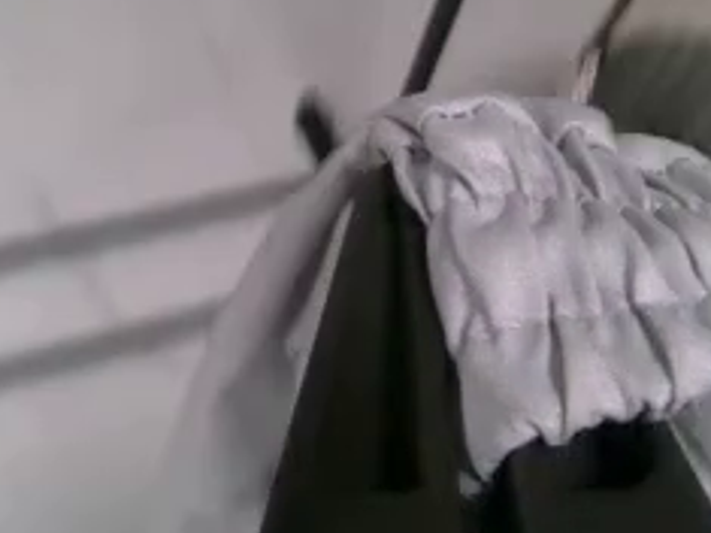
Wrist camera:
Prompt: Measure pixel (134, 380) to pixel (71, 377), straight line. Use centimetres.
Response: 6.9 centimetres

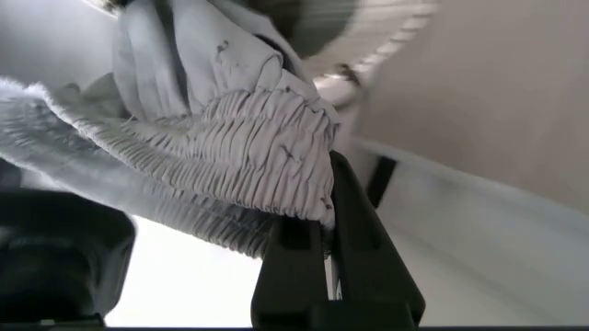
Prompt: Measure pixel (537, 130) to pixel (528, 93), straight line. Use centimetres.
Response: 9.8 centimetres

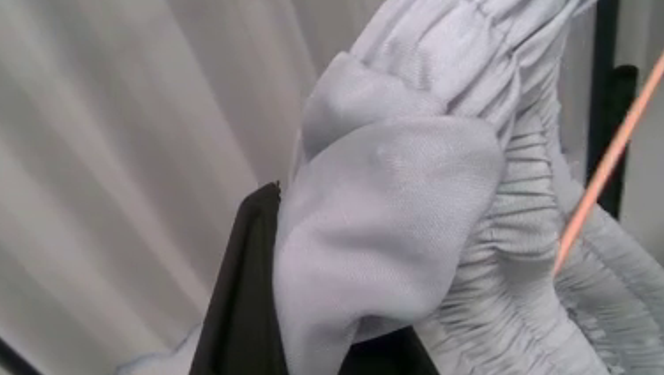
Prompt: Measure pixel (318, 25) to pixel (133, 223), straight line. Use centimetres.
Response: 56.9 centimetres

